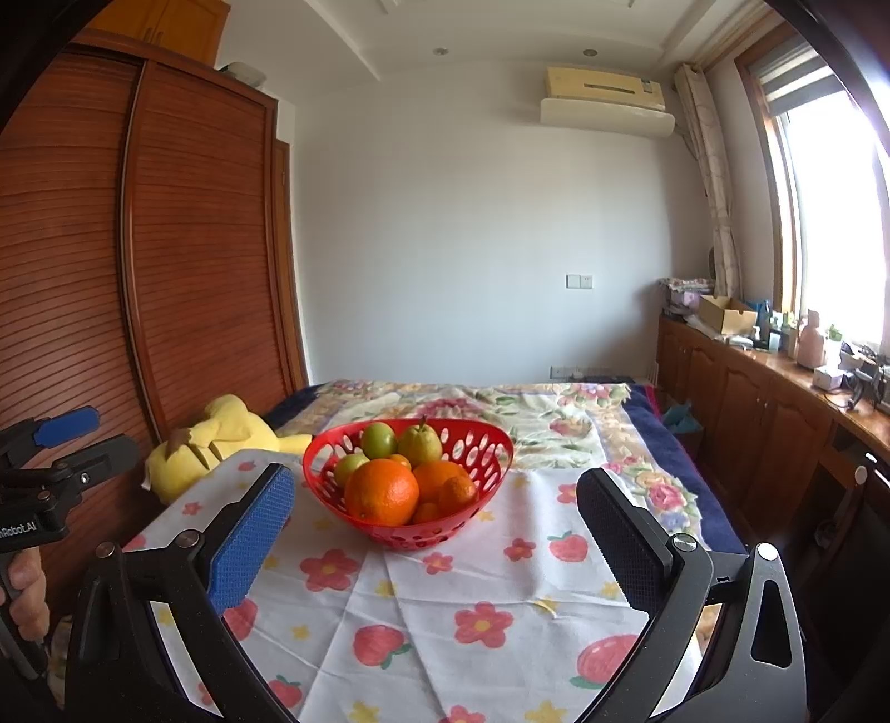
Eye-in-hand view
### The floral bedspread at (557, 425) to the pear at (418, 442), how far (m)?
Approximately 0.869 metres.

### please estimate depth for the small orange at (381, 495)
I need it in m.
Approximately 0.308 metres.

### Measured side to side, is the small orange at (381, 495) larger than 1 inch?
Yes.

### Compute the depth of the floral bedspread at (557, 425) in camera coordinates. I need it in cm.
Approximately 115.9 centimetres.

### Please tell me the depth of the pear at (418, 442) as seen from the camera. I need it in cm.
Approximately 42.7 centimetres.

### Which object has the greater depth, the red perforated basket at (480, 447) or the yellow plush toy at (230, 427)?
The yellow plush toy.

